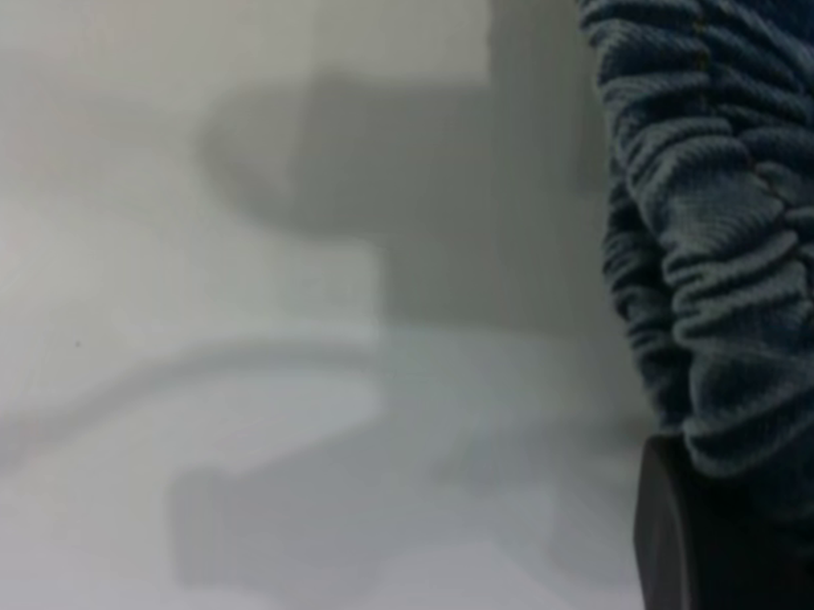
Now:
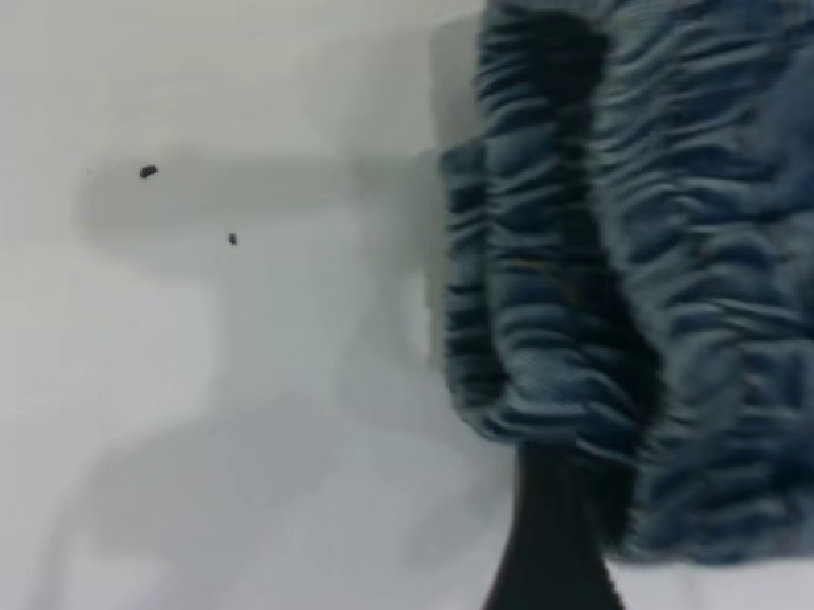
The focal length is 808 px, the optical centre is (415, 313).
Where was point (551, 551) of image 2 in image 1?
on the gripper
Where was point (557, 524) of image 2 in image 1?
on the gripper
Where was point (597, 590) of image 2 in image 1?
on the gripper
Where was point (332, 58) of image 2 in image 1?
out of view
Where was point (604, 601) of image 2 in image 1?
on the gripper
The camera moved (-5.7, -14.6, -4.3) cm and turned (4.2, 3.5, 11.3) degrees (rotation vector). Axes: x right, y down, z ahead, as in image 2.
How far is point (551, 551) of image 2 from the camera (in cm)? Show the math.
Match in image 1: it moves with the camera, so can't triangulate
Estimated depth ~ 9.4 cm
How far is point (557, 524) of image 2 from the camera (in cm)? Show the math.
Match in image 1: it moves with the camera, so can't triangulate
Estimated depth ~ 10.0 cm
